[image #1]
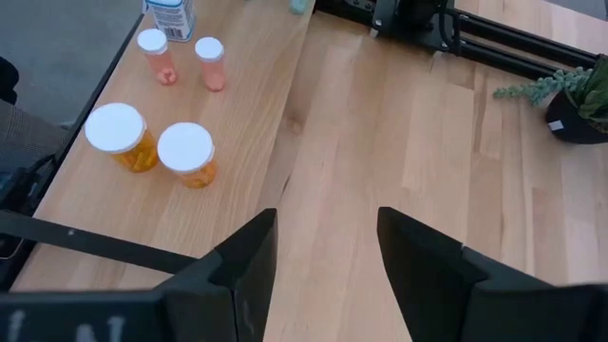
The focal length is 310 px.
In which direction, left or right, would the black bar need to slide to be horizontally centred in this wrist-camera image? right
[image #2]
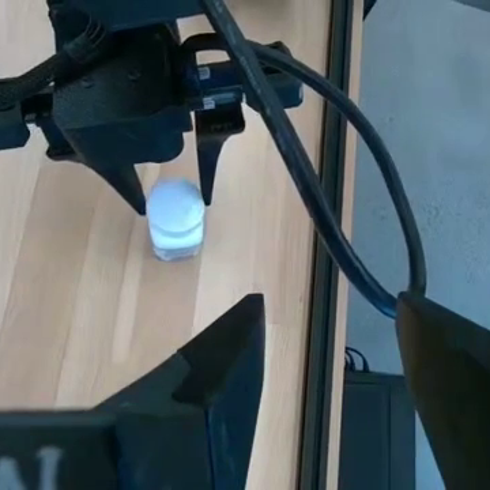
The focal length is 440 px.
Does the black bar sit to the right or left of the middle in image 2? right
